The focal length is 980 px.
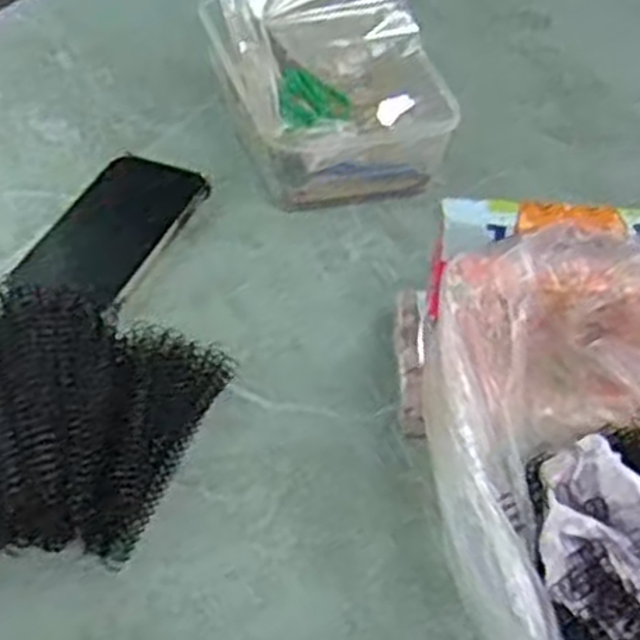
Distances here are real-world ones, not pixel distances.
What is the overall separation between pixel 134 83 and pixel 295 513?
19.15 inches

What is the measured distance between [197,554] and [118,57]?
0.543 metres

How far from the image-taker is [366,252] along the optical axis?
0.742 metres

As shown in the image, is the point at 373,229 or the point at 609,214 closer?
the point at 609,214

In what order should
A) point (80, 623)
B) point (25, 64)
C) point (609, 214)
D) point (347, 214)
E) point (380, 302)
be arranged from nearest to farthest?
1. point (80, 623)
2. point (609, 214)
3. point (380, 302)
4. point (347, 214)
5. point (25, 64)

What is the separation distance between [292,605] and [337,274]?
0.282 metres

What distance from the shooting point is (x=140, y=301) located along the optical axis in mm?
668

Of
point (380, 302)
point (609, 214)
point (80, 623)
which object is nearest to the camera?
point (80, 623)

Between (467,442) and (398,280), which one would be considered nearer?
(467,442)

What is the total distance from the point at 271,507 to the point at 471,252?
19.0cm

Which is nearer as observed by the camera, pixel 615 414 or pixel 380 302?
pixel 615 414

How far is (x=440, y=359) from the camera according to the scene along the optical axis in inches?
21.21

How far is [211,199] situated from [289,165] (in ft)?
0.220

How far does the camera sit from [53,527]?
1.737 feet

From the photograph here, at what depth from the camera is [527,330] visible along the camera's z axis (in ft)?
1.726

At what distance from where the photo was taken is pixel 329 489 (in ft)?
1.872

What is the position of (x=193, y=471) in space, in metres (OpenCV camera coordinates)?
(-0.074, 0.089, 0.573)

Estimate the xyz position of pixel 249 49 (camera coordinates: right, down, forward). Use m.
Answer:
(-0.053, -0.205, 0.778)

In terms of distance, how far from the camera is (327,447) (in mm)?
594

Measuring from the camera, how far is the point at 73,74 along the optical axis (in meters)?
0.903

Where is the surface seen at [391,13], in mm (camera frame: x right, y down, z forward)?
(62, -258, 855)

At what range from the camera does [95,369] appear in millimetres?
590

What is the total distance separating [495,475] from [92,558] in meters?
0.223
